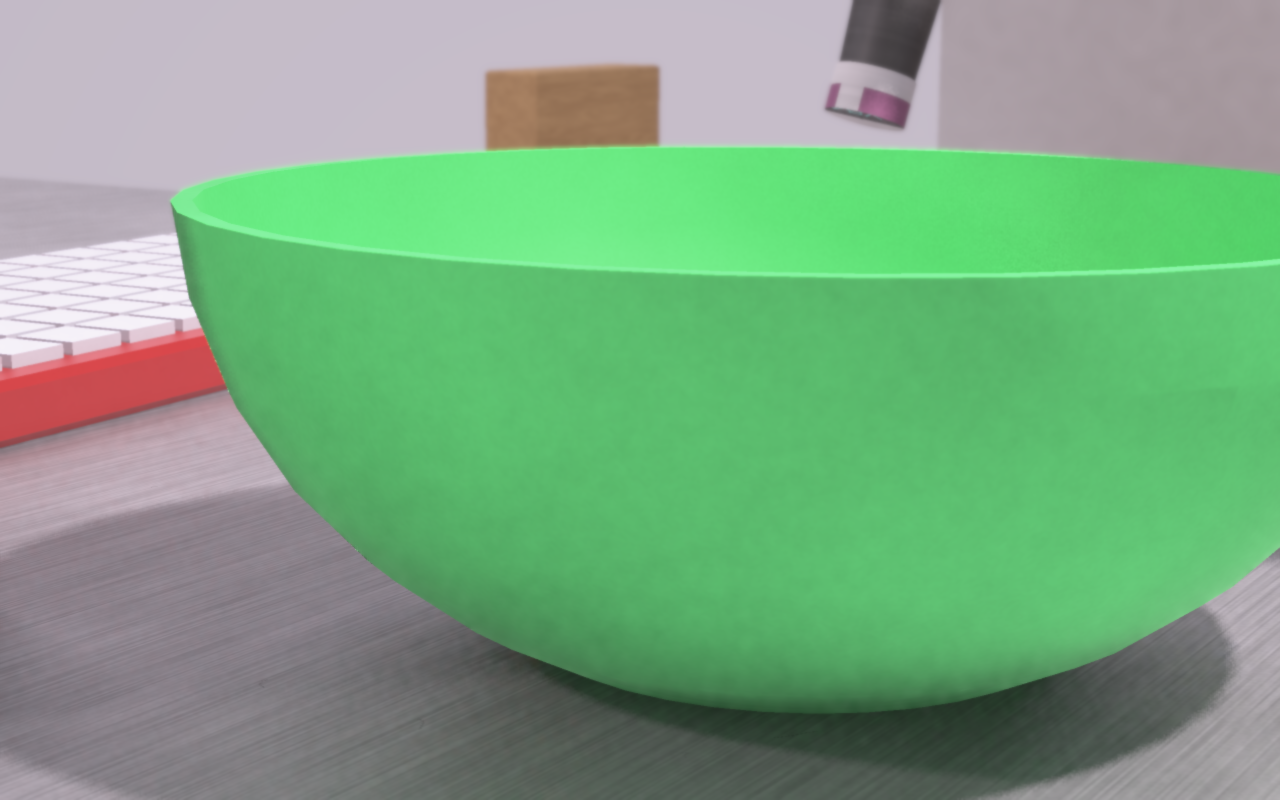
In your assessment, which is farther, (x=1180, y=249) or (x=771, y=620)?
(x=1180, y=249)

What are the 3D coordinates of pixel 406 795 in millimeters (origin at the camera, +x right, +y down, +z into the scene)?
(-28, 47, 267)

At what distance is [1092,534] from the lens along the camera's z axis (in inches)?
10.11

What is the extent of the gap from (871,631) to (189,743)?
0.09 metres

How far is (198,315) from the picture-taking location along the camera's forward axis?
0.971 feet

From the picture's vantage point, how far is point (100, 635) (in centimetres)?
33.1

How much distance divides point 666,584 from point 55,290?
343 millimetres

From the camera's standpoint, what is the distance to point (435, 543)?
273 mm

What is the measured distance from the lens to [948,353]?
239 millimetres

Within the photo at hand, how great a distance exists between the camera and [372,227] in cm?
37.6

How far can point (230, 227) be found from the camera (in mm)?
277

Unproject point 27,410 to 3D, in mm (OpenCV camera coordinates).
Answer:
(-127, 2, 462)

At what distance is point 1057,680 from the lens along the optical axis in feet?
1.03

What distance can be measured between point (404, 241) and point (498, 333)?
0.14 meters

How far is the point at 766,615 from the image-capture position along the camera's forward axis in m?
0.26

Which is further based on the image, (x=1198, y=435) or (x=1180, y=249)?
(x=1180, y=249)

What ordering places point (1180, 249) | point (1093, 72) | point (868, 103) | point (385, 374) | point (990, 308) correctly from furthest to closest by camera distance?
point (1093, 72) → point (868, 103) → point (1180, 249) → point (385, 374) → point (990, 308)

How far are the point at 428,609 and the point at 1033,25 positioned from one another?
15.859 ft

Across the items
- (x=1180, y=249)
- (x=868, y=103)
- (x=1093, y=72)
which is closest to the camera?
(x=1180, y=249)

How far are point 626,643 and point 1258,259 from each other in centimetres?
14.5

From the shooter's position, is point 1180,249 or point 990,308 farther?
point 1180,249

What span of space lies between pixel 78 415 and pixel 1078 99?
4.57 meters

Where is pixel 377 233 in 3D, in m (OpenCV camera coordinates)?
(-0.044, -0.028, 0.377)
